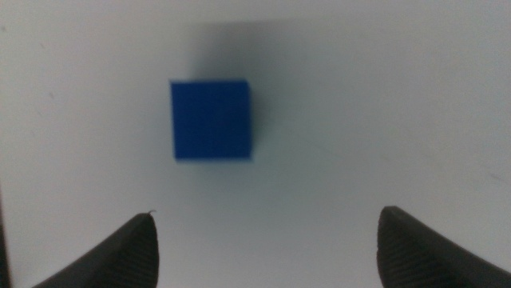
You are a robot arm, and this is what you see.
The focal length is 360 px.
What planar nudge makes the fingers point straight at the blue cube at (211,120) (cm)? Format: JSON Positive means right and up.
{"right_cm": -3.2, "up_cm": 0.1}
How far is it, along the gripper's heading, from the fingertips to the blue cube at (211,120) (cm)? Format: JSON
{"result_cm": 11.6}
